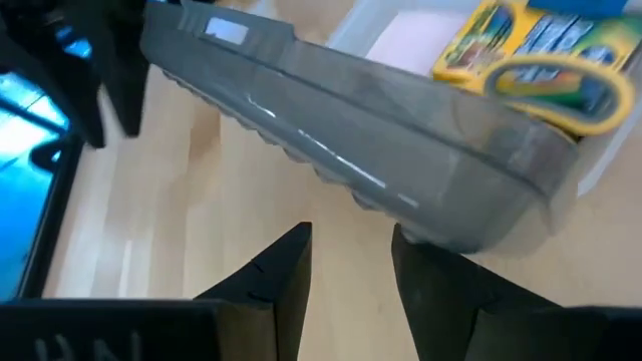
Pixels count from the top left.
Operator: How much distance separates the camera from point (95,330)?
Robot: 0.036 meters
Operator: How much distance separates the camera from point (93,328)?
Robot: 0.036 meters
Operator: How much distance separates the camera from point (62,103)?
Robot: 0.201 meters
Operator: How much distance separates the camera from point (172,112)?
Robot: 0.441 meters
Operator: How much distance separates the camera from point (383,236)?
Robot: 0.226 meters
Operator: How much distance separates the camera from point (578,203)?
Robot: 0.180 meters
